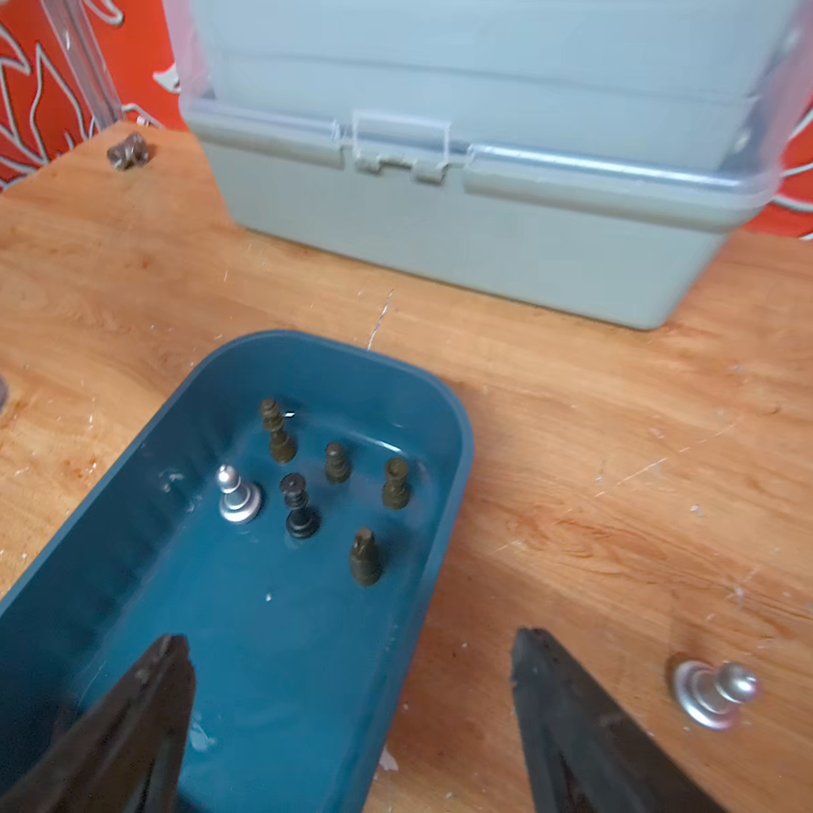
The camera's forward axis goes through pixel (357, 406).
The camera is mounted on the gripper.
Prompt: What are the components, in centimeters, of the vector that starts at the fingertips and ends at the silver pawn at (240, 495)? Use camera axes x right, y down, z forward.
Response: (-6.6, 0.5, 17.6)

